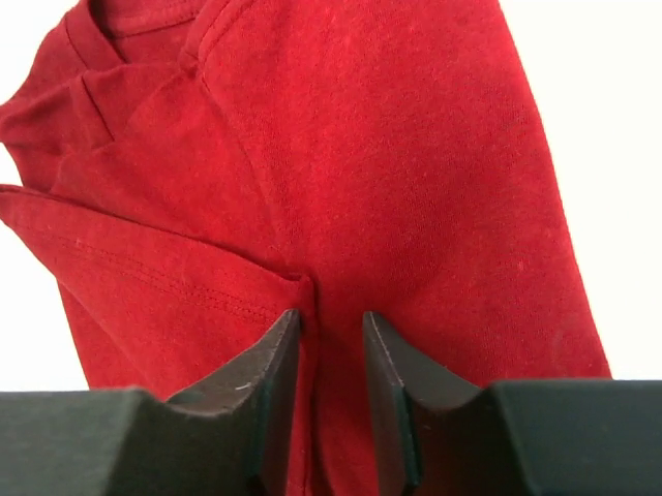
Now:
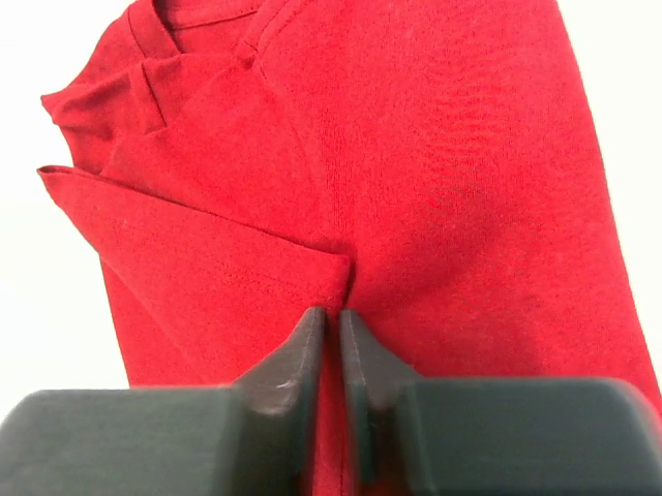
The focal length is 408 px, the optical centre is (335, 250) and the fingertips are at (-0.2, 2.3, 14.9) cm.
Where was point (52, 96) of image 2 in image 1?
out of view
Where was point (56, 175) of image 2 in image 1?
[4, 194]
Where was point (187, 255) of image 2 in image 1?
[142, 274]
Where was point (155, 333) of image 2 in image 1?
[117, 353]
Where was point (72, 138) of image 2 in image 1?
[19, 155]
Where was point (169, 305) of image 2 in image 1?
[126, 325]
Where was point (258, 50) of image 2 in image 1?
[199, 59]
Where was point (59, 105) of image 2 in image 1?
[1, 121]
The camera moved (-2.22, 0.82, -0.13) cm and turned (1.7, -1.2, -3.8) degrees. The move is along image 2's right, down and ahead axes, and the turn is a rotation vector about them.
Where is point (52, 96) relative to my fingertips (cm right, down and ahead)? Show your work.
Same point in image 1: out of view, so can't triangulate
Depth ≈ 22.8 cm
Right of the camera ≈ -16.1 cm
Down from the camera ≈ -8.8 cm
From the fingertips = (right, down, depth) − fingertips = (-16.1, -8.8, 22.8) − (-0.2, 2.3, 14.9) = (-15.9, -11.1, 7.9) cm
Between the fingers? no
